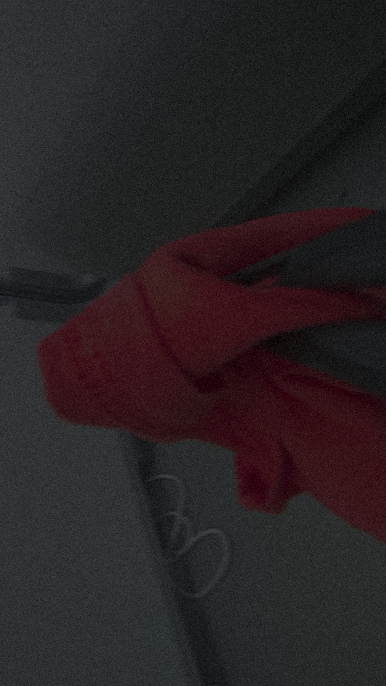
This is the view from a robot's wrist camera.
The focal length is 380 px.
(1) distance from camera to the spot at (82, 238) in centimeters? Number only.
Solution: 47.1
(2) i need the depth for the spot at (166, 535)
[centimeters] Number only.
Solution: 72.0
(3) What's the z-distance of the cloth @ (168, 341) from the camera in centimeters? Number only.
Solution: 7.1
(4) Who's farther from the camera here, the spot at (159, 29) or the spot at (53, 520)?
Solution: spot at (53, 520)
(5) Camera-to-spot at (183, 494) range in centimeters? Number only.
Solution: 69.7
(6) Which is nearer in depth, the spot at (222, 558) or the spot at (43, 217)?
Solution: spot at (43, 217)
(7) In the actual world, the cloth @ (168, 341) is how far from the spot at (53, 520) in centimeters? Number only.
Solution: 58.6
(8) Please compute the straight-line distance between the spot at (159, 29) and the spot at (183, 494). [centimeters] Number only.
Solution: 66.7
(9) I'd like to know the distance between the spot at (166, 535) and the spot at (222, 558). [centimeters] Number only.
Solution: 12.8
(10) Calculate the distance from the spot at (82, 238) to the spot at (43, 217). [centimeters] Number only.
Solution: 5.2
